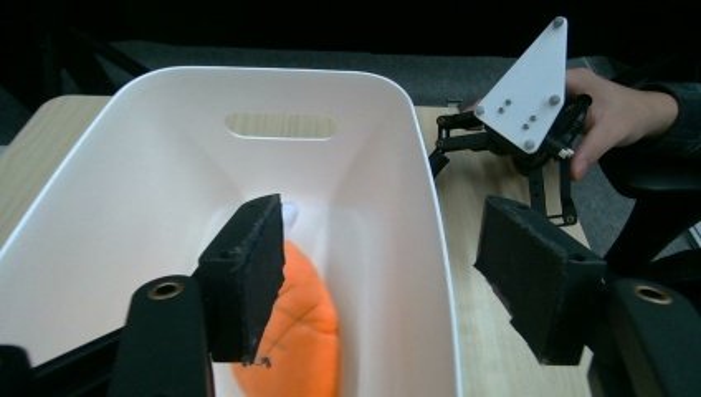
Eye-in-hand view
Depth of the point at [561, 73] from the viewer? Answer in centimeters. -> 23.9 centimeters.
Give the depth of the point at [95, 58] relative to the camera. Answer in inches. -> 55.2 inches.
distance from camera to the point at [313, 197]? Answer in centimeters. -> 33.8 centimeters.
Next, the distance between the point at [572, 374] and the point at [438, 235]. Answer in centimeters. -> 20.5 centimeters.
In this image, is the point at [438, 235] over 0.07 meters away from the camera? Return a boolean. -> True
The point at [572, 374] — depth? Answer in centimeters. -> 27.0 centimeters.
